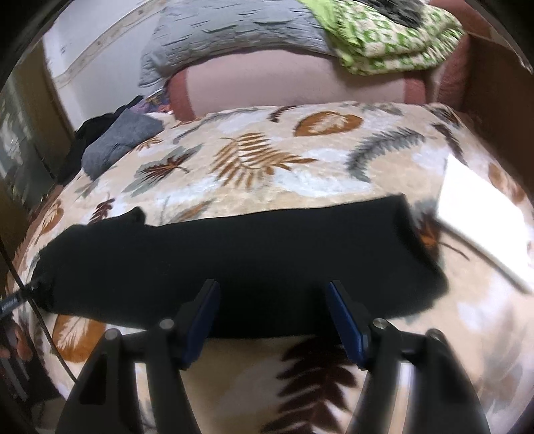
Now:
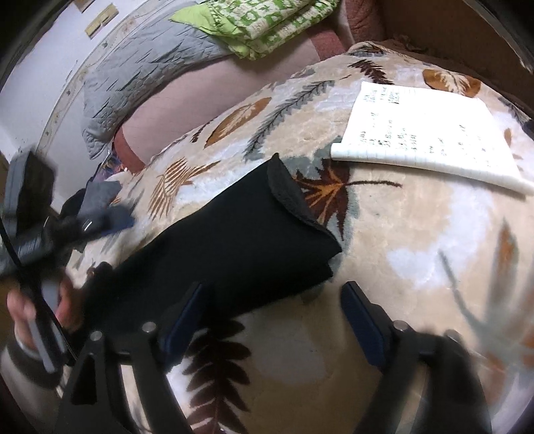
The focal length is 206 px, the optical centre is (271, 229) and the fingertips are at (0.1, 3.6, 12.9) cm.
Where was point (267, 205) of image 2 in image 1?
[393, 234]
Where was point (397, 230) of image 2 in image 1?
[463, 289]
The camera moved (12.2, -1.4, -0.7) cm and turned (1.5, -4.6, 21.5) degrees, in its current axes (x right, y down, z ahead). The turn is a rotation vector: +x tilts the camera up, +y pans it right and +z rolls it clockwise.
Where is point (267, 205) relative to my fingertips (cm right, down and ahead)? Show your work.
Match in image 1: (393, 234)
Lens distortion: too large to triangulate
Estimated depth ≈ 15.0 cm
Right of the camera = (x − centre x) × depth / focal length = (267 − 271) × 15.0 / 206 = -0.3 cm
Down from the camera = (y − centre y) × depth / focal length = (205 − 229) × 15.0 / 206 = -1.7 cm
From the fingertips = (right, down, depth) − fingertips = (-0.3, -1.7, 15.0) − (0.1, 3.6, 12.9) = (-0.4, -5.3, 2.1) cm
Between the fingers? no
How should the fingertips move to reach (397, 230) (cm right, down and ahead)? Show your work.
Match in image 1: (463, 289)
Lens distortion: too large to triangulate
Estimated depth ≈ 11.7 cm
Right of the camera ≈ 8.3 cm
Down from the camera ≈ 0.1 cm
From the fingertips = (right, down, depth) − fingertips = (8.3, 0.1, 11.7) − (0.1, 3.6, 12.9) = (8.2, -3.5, -1.2) cm
Between the fingers? no
